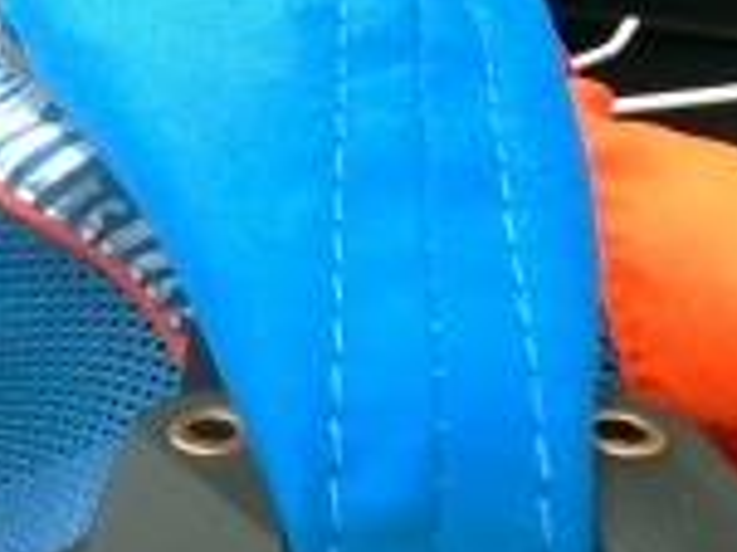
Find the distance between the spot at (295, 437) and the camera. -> 7.3 cm
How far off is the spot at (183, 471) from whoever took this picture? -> 7.6 cm
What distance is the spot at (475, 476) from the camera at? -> 7.3 cm
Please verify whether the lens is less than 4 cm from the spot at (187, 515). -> no
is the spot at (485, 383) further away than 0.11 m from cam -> no
